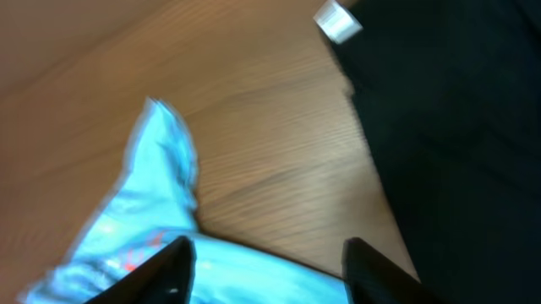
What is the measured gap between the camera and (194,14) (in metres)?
0.35

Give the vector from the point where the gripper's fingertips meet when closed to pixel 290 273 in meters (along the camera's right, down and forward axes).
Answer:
(0.024, 0.094, 0.193)

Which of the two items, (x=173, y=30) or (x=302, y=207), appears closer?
(x=302, y=207)

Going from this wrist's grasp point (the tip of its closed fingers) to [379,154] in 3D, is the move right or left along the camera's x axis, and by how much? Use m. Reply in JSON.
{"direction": "right", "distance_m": 0.108}

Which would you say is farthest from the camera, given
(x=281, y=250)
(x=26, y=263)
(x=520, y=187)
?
(x=26, y=263)

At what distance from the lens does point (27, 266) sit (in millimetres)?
446

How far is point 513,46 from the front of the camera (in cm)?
23.1

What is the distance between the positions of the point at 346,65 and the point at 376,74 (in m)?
0.03

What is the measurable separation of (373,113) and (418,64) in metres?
0.06

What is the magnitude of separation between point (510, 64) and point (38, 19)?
58.3 cm

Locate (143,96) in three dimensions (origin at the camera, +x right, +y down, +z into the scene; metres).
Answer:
(-0.170, -0.074, 0.372)

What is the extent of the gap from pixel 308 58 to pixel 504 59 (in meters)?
0.17

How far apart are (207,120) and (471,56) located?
275 mm

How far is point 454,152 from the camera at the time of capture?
24.3cm

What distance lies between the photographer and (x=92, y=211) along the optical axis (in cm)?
39.9

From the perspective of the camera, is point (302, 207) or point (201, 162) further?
point (201, 162)

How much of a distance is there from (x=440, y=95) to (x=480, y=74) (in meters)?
0.03

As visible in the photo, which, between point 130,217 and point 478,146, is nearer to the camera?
point 478,146

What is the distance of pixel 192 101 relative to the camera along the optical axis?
344mm

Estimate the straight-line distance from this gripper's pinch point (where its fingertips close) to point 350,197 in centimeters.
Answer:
19.7

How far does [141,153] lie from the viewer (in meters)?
0.36

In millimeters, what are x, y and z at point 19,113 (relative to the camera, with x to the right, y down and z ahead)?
(-428, -65, 468)

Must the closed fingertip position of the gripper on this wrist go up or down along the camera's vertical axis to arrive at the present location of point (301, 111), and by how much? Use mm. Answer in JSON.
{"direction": "up", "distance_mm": 77}

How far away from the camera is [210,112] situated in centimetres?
33.4

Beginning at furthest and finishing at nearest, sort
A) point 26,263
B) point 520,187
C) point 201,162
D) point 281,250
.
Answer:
point 26,263, point 201,162, point 281,250, point 520,187

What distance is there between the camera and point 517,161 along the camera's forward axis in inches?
8.94

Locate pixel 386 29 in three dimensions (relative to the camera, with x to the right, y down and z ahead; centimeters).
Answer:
(11.6, -11.9, 26.6)
